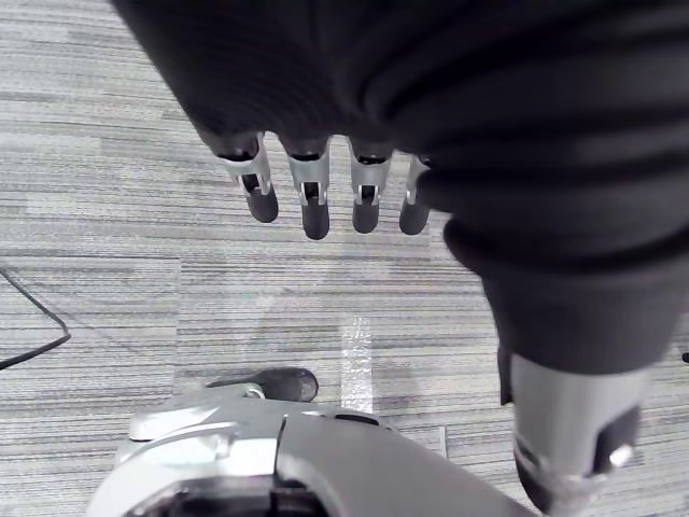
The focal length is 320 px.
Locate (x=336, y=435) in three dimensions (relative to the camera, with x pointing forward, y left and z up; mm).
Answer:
(146, 7, -74)

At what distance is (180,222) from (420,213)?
1.513 ft

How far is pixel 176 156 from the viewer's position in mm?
543

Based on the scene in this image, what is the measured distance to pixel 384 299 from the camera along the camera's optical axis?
23.52 inches

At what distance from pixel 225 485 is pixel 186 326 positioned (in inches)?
16.94

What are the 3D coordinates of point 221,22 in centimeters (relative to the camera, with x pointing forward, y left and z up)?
(6.0, 2.4, 4.5)

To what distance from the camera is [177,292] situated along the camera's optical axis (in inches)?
20.36

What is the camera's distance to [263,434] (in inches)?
5.81

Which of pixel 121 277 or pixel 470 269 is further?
pixel 121 277

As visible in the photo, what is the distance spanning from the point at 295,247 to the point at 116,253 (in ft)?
0.882

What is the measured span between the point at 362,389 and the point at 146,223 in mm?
444

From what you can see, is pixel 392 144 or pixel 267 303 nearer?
pixel 392 144

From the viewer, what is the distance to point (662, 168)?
0.045 metres

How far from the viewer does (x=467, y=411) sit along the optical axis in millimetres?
602

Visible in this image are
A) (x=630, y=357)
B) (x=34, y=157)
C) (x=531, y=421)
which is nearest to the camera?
(x=630, y=357)

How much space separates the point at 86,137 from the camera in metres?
0.517

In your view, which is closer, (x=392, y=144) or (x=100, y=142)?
(x=392, y=144)

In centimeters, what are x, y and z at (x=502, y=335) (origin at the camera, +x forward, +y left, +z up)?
(7.7, -3.5, -1.5)

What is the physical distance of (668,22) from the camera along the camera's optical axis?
42 mm

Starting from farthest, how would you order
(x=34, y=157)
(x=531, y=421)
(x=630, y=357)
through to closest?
(x=34, y=157), (x=531, y=421), (x=630, y=357)

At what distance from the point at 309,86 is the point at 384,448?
136 millimetres

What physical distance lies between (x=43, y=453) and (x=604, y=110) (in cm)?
68.7

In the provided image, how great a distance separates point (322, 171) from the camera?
0.513 ft
